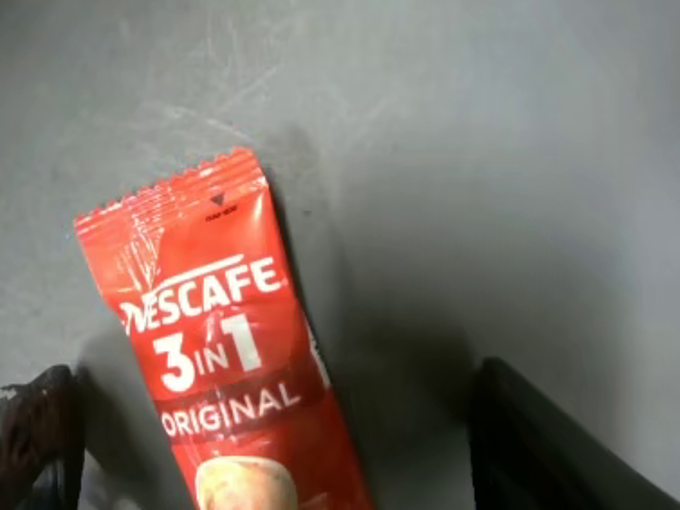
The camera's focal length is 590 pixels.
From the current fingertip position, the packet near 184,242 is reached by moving 16 millimetres left, 24 millimetres up and 9 millimetres forward.
